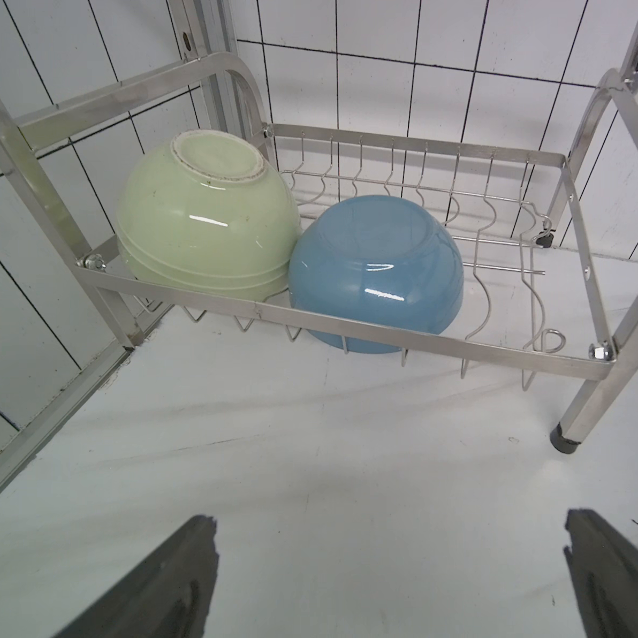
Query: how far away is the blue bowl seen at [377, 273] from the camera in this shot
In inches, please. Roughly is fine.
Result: 7 inches
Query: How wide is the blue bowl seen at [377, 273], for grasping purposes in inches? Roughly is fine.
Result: 4 inches
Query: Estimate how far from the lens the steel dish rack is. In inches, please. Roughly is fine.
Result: 7 inches
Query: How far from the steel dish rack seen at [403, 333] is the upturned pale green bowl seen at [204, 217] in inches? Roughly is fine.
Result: 5 inches
